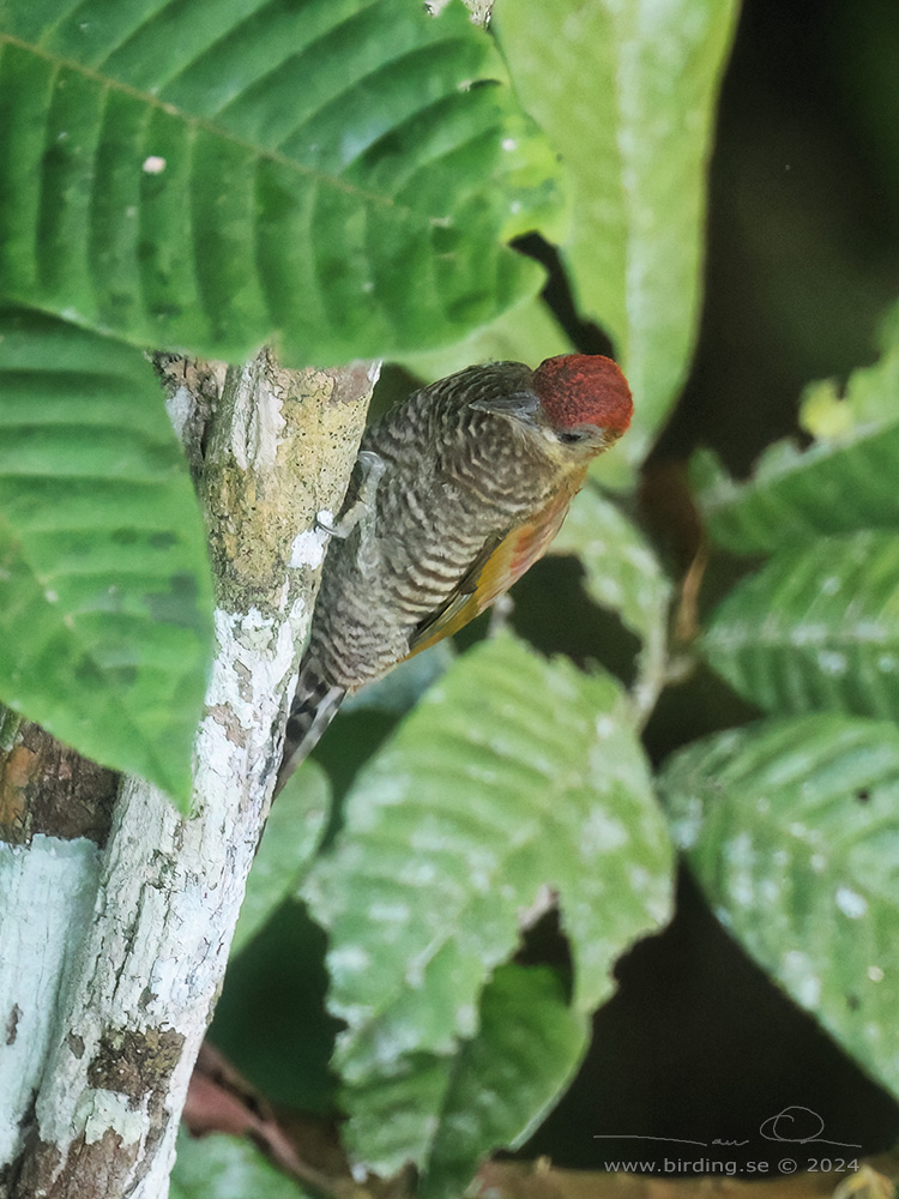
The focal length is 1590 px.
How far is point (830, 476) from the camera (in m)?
0.53
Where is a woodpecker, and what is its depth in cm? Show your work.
Pixel: (448, 516)
Opposite edges: (276, 789), (585, 354)
Apparent span = √((585 − 276)² + (789 − 354)²) = 534 px
Actual span ≈ 13.9 cm
Depth = focal length × actual span ÷ apparent span = 1590 × 13.9 ÷ 534 = 41.4 cm
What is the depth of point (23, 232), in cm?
27.3
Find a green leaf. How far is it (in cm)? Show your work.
Pixel: (483, 861)
Opposite edges: (350, 1134), (591, 678)
Apparent span = √((591 − 350)² + (1134 − 678)²) = 516 px
Actual span ≈ 14.7 cm
Depth = focal length × actual span ÷ apparent span = 1590 × 14.7 ÷ 516 = 45.3 cm
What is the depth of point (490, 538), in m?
0.41
